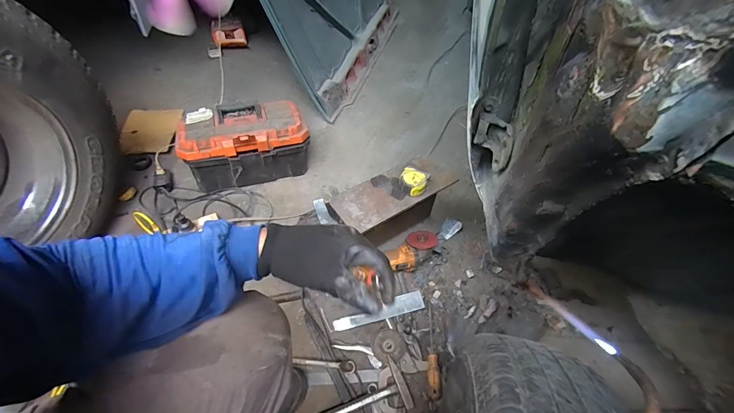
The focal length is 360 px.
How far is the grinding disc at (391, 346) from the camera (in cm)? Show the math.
Opposite edges: (376, 334), (400, 358)
Actual size ≈ 8.4 cm
Size in pixels = √((400 - 376)² + (358 - 334)²) = 34 px
Distance from the camera = focal length × actual size / size in pixels = 360 × 8.4 / 34 = 88.9 cm
